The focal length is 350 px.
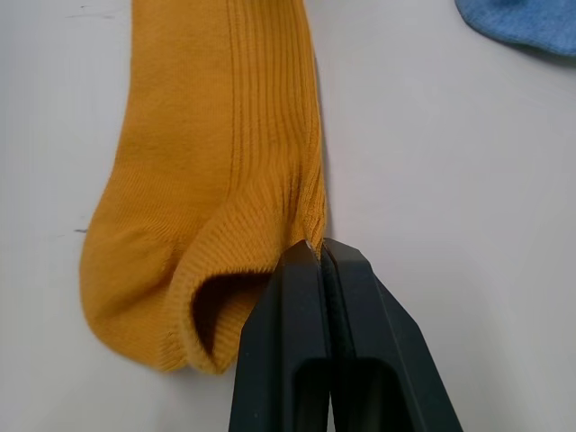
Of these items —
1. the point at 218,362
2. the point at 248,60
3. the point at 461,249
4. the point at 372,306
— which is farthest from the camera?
the point at 248,60

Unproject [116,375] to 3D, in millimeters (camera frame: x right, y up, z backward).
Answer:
(-47, -45, -97)

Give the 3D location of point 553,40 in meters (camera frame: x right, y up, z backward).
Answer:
(0.104, 0.068, -0.135)

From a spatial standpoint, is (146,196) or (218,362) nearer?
(218,362)

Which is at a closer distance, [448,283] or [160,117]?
[448,283]

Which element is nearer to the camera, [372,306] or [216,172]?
[372,306]

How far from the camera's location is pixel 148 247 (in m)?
0.103

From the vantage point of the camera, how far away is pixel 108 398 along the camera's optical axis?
0.314 ft

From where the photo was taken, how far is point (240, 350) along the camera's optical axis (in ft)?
0.206

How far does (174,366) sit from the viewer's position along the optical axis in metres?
0.091

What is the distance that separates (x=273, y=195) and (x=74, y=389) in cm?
7.8

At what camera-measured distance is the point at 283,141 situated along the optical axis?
11.7 cm

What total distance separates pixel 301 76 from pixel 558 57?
10.5 cm

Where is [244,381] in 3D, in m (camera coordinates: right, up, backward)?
(-0.007, -0.028, -0.058)

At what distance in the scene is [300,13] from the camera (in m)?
0.137

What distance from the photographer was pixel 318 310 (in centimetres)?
6.4

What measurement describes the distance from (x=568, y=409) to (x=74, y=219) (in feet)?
0.507

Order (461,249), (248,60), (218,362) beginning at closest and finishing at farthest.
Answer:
(218,362), (461,249), (248,60)

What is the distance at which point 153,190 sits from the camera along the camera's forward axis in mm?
115

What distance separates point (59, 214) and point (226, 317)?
0.233ft

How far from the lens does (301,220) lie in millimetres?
102

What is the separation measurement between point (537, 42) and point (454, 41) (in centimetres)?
3.1

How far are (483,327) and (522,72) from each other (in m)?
0.103
